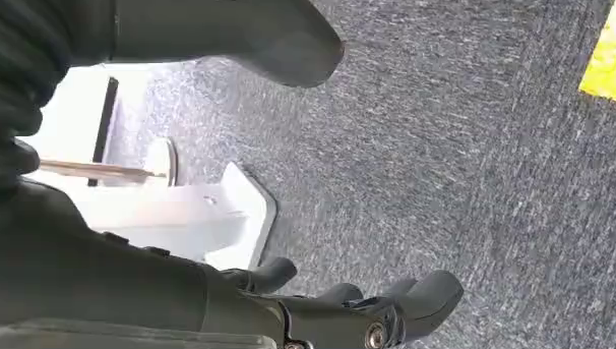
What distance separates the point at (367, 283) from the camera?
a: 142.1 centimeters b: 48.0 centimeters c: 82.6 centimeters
c
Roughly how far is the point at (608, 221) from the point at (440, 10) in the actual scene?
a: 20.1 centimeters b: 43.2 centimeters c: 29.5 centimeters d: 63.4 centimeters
b
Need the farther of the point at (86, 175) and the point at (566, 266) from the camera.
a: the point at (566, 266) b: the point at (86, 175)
b
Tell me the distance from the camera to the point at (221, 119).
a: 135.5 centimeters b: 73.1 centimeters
a
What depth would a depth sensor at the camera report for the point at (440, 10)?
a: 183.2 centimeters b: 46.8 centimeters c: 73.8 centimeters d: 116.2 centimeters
c
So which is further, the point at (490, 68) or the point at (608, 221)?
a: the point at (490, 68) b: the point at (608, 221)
a
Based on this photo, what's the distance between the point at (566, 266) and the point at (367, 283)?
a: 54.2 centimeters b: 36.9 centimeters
b
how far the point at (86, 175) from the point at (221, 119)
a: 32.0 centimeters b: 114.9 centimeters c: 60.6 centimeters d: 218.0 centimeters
c
